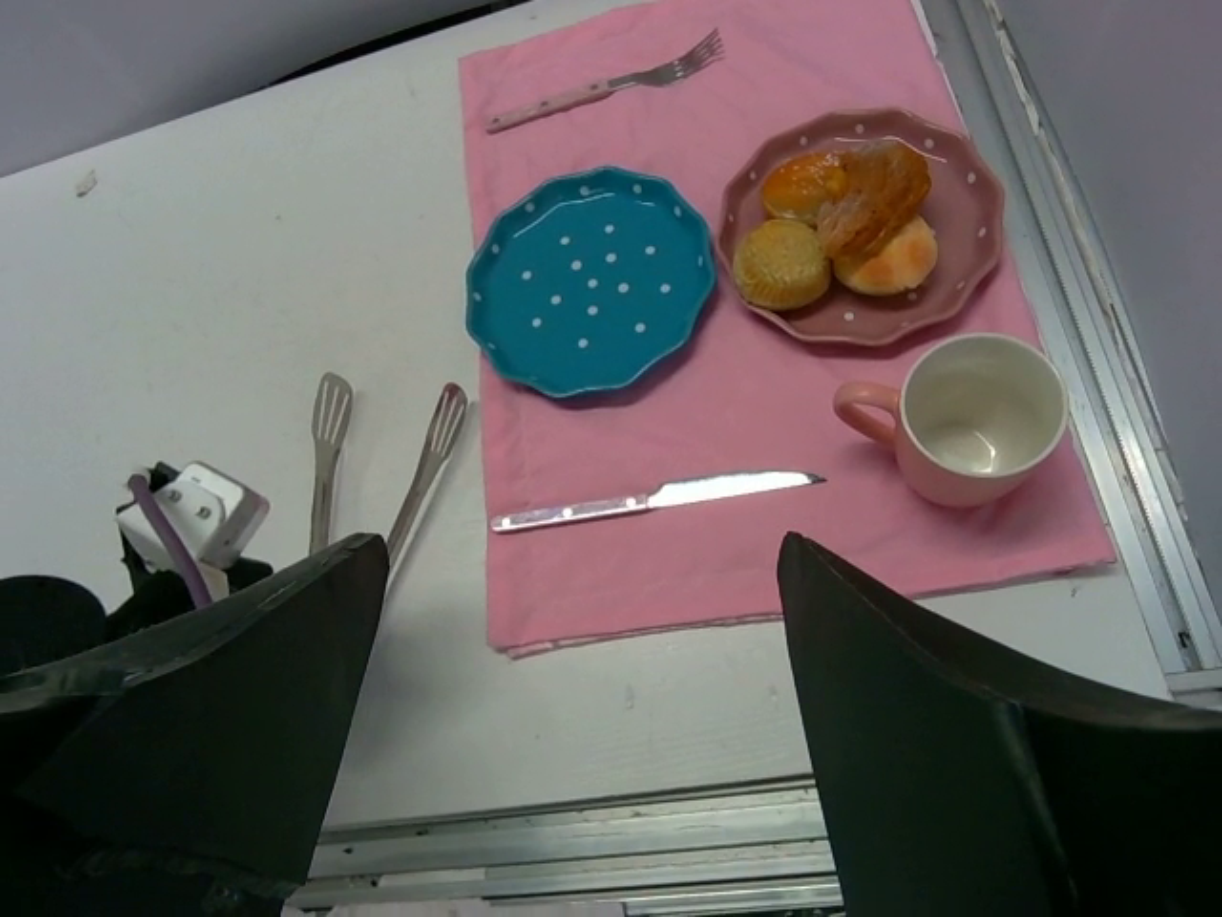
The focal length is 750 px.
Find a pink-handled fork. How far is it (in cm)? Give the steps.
Pixel: (611, 83)
Endpoints: (502, 131), (723, 45)
Span in pixels = √((723 - 502)² + (131 - 45)²) = 237 px
Actual span ≈ 20.2 cm
Distance from the camera = focal length × actual span / span in pixels = 750 × 20.2 / 237 = 63.9 cm
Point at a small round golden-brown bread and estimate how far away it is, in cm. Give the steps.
Pixel: (783, 262)
Endpoints: (734, 265), (829, 265)
Span in pixels = 829 - 734 = 95 px
Actual span ≈ 6.4 cm
Distance from the camera = focal length × actual span / span in pixels = 750 × 6.4 / 95 = 50.5 cm
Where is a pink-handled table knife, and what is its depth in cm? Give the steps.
Pixel: (650, 501)
Endpoints: (491, 524), (805, 473)
Span in pixels = √((805 - 491)² + (524 - 473)²) = 318 px
Actual span ≈ 22.5 cm
Distance from the camera = focal length × actual span / span in pixels = 750 × 22.5 / 318 = 53.1 cm
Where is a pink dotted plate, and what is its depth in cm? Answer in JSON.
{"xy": [841, 323], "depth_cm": 52.2}
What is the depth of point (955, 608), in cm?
45.9
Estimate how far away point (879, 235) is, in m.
0.482
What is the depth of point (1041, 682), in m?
0.079
